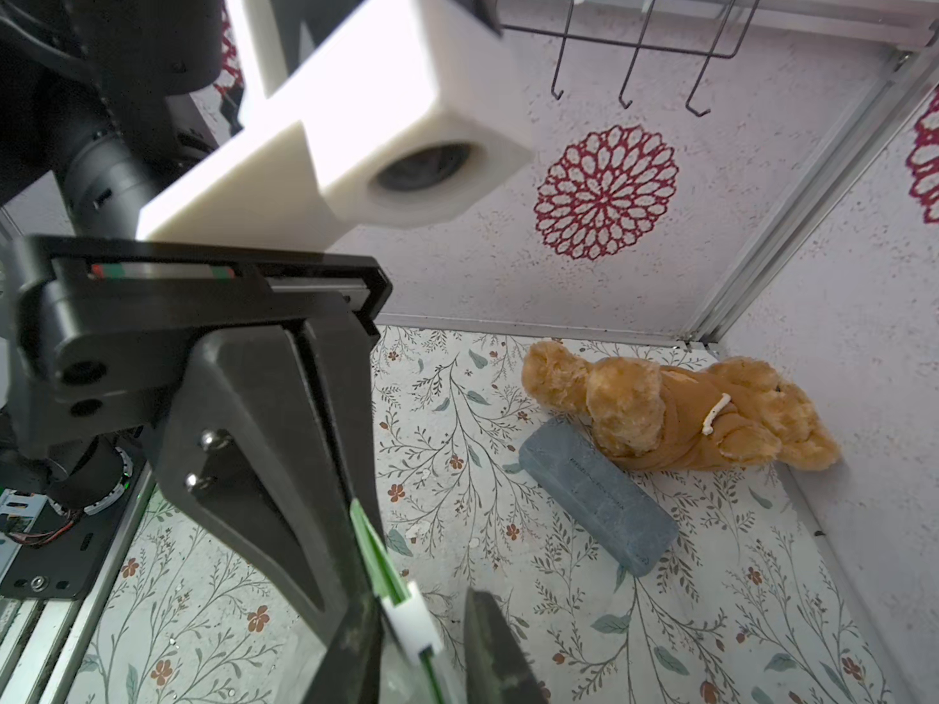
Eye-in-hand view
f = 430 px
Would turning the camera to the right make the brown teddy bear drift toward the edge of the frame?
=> no
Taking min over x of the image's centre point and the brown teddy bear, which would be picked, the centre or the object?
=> the centre
